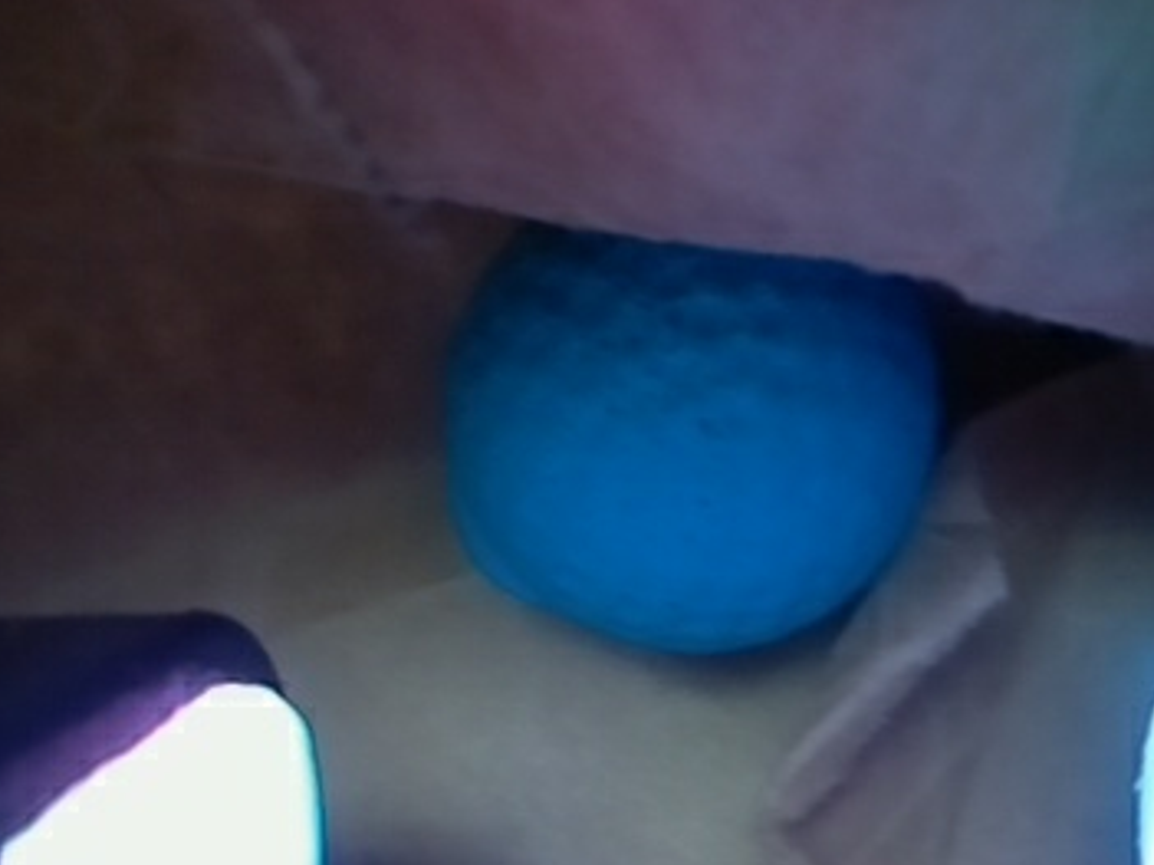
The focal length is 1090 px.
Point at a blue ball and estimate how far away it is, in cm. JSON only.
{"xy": [688, 432], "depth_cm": 8.3}
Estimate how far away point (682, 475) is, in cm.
8.3
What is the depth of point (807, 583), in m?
0.086
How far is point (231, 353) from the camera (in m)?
0.106
